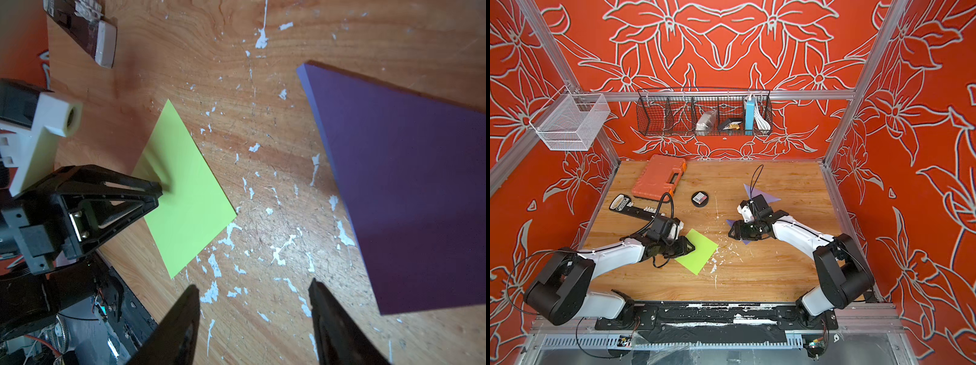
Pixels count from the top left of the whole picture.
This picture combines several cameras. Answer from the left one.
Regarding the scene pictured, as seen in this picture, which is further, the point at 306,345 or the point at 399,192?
the point at 306,345

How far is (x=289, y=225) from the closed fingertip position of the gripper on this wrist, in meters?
0.07

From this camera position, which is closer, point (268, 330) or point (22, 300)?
point (268, 330)

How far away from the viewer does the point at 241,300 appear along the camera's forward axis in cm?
19.8

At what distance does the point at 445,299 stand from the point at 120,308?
0.45 metres

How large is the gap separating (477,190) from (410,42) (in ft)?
0.26

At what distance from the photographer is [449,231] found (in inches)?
3.93

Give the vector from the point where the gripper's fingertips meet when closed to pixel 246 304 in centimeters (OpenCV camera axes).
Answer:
(-0.3, 5.8, 9.9)

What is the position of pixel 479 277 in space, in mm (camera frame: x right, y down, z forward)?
(118, 44, 95)

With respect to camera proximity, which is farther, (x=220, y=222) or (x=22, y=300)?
(x=22, y=300)

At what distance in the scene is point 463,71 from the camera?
0.09 m

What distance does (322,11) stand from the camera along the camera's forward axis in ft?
0.41

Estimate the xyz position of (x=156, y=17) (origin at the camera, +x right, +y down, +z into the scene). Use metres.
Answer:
(-0.095, -0.170, 0.229)

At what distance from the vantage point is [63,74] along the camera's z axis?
43.0cm

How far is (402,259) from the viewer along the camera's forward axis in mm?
114

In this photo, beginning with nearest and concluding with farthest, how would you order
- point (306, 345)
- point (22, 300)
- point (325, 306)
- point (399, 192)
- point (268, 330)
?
point (325, 306) < point (399, 192) < point (306, 345) < point (268, 330) < point (22, 300)

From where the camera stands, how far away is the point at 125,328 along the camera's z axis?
367mm

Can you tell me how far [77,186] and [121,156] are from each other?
126mm

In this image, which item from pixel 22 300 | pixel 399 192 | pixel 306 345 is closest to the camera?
pixel 399 192

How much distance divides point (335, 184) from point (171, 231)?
7.94 inches

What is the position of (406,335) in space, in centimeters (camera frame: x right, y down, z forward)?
(9.8, 8.5, 11.8)

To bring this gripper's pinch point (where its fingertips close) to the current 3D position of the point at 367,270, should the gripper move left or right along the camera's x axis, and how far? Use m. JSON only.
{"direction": "right", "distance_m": 0.073}

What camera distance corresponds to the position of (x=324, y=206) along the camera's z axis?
13.9 cm

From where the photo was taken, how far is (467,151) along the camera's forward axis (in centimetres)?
9.3

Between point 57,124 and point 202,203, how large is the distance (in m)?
0.14

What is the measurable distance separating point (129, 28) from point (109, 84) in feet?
0.28

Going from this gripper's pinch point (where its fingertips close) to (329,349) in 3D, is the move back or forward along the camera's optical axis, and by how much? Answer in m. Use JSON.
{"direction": "back", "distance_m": 0.017}
